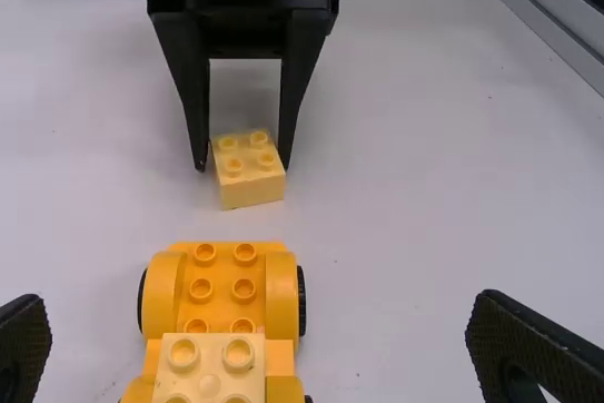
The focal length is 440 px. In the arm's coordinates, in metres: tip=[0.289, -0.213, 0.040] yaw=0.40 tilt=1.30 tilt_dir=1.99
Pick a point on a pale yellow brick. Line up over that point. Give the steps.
Pale yellow brick: pixel (209, 384)
Spot straight below the gripper: (270, 389)
Error right in the picture ≈ -0.018 m
Error up in the picture ≈ 0.002 m
Picture right, in the arm's axes = (cos(yaw), sin(yaw)) = (cos(0.40), sin(0.40)) = (0.921, 0.389)
Picture up, in the arm's axes = (-sin(yaw), cos(yaw)) = (-0.389, 0.921)
Move = error right × picture right + error up × picture up = -0.018 × (0.921, 0.389) + 0.002 × (-0.389, 0.921) = (-0.017, -0.005) m
Target = tip + move = (0.289, -0.213) + (-0.017, -0.005) = (0.272, -0.218) m
Distance to move = √((-0.017)² + (-0.005)²) = 0.018 m
Already lined up (within 0.02 m)? 0.018 < 0.02, so yes
